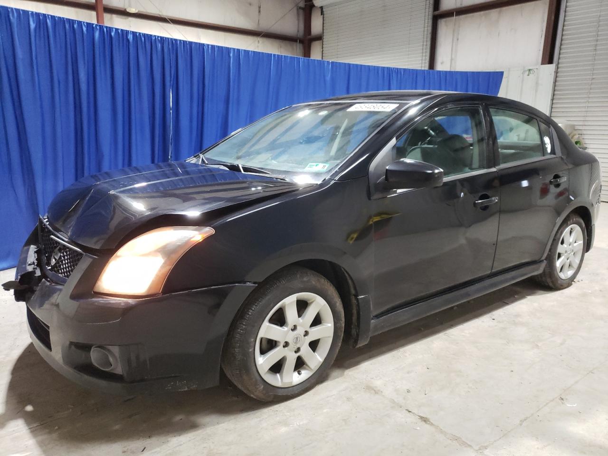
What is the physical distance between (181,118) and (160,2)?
279 inches

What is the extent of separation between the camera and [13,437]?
1.79 m

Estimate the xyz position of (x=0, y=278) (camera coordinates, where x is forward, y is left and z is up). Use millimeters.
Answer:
(3602, 2378, -396)

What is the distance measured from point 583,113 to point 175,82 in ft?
23.9

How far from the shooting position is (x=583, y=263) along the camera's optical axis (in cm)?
414

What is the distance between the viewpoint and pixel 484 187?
2539 millimetres

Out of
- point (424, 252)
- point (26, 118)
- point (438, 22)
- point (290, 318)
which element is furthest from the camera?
point (438, 22)

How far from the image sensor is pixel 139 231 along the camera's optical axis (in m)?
1.69

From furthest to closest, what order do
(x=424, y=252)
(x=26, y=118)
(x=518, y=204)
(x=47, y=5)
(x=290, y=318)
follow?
1. (x=47, y=5)
2. (x=26, y=118)
3. (x=518, y=204)
4. (x=424, y=252)
5. (x=290, y=318)

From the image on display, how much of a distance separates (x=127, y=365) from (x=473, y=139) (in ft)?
6.99

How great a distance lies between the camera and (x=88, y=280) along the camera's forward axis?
1646mm

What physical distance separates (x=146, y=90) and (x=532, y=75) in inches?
291

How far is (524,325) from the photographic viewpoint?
9.48 ft

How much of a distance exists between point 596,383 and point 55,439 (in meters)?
2.44

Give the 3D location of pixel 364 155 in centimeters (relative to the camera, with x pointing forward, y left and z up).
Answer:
(210, -27, 33)

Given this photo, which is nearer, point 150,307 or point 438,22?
point 150,307

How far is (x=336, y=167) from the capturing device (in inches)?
81.7

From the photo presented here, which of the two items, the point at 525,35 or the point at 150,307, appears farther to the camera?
the point at 525,35

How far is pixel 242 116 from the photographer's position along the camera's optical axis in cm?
558

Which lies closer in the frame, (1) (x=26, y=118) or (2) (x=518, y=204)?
(2) (x=518, y=204)

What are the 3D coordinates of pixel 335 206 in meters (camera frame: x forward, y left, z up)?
(1.98, -0.13, 0.09)

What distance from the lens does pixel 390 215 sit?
84.9 inches

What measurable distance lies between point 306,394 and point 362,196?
93 cm
